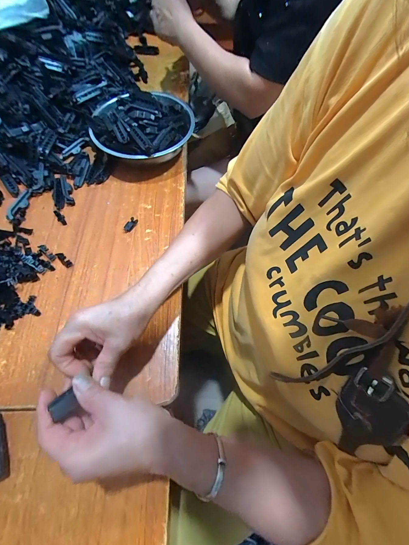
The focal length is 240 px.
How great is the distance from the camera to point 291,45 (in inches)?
16.47

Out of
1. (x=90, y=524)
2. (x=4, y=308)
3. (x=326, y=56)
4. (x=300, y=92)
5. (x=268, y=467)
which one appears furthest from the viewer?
(x=4, y=308)

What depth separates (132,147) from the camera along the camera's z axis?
1.406 feet

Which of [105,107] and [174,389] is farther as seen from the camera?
[105,107]

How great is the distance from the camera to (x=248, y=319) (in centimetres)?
32.6

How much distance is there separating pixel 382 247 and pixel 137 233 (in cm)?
36.6

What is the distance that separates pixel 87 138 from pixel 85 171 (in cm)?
9.6

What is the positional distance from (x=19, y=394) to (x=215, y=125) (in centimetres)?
69.3

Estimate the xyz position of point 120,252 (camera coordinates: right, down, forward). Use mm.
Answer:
(-144, -35, 411)

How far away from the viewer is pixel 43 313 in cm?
36.8

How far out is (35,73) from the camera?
0.504 meters

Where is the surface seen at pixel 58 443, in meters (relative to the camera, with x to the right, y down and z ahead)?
(-0.127, 0.149, 0.212)

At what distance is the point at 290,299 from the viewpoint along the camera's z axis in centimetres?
24.1

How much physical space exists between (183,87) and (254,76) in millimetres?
264

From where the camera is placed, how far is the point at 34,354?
0.342m

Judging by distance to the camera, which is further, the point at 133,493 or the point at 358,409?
the point at 133,493

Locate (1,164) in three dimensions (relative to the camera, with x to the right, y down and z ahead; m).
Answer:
(-0.396, -0.213, 0.465)

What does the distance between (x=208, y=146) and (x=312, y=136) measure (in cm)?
57.9

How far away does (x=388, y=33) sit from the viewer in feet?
0.474

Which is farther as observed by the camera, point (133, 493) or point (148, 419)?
point (133, 493)

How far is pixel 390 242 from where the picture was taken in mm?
161

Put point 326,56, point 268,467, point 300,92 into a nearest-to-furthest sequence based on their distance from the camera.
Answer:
1. point 326,56
2. point 300,92
3. point 268,467

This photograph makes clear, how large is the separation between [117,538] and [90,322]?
23.8 cm
